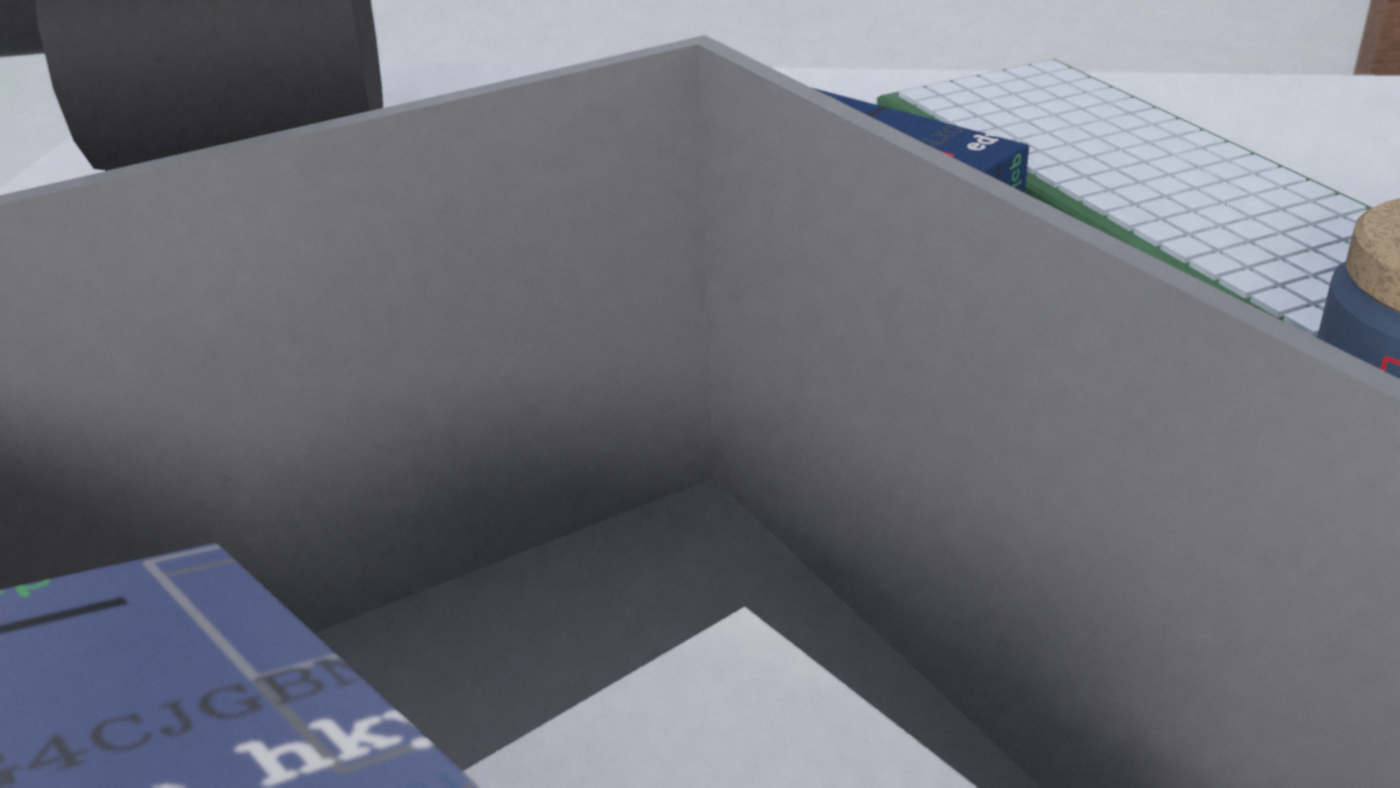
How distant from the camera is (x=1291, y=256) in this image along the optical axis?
62.2 centimetres

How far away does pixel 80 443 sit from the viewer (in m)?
0.38

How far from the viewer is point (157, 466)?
392 mm

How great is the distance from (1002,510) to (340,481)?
0.20 m

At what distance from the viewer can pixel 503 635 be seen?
44.5 cm

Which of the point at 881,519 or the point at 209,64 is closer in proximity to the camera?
the point at 881,519

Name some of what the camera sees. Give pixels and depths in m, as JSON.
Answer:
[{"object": "keyboard", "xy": [1159, 183], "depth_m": 0.687}]

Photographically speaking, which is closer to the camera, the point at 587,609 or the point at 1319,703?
the point at 1319,703

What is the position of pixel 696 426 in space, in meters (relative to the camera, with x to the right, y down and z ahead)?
(-0.001, 0.012, 0.497)

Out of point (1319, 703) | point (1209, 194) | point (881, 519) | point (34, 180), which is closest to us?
point (1319, 703)

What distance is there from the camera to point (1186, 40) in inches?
116.16

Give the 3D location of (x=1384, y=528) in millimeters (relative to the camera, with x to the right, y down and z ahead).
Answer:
(129, 25, 256)

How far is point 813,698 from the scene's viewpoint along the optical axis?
11.27 inches

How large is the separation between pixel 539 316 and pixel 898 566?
5.44 inches

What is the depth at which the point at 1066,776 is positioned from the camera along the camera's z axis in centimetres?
37.2

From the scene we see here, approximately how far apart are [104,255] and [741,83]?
185mm

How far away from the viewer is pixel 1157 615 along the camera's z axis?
319mm

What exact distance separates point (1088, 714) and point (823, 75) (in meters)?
0.60
